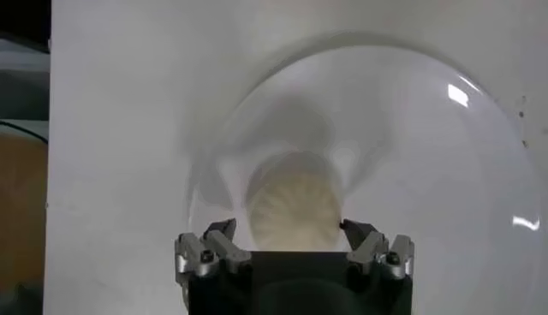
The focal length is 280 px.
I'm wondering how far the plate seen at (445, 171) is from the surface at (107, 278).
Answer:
The distance is about 32.5 cm.
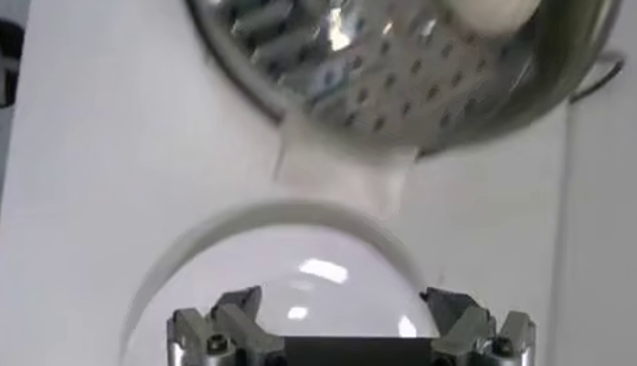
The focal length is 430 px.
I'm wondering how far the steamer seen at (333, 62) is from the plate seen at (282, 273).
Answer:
The distance is about 22.0 cm.
